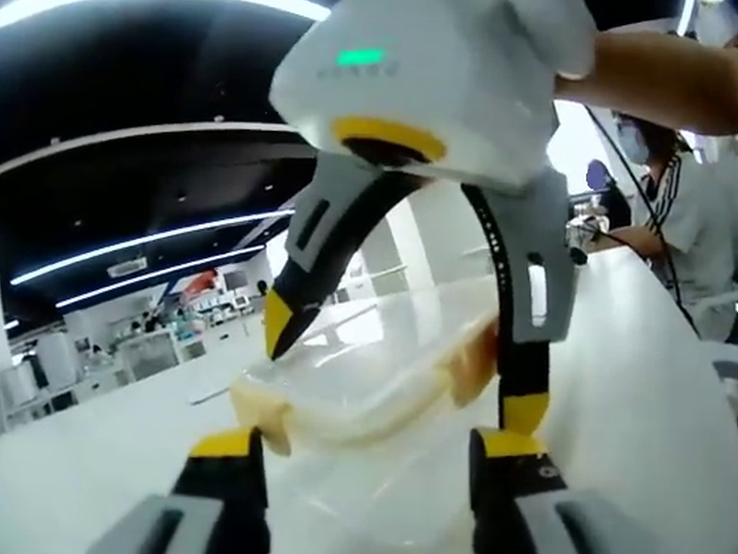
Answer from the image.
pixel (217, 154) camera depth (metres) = 3.12
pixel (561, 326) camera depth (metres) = 0.09
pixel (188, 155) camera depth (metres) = 2.81
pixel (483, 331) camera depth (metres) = 0.12
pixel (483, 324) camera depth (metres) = 0.12
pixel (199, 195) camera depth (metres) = 3.87
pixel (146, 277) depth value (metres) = 4.98
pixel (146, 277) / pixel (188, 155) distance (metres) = 3.61
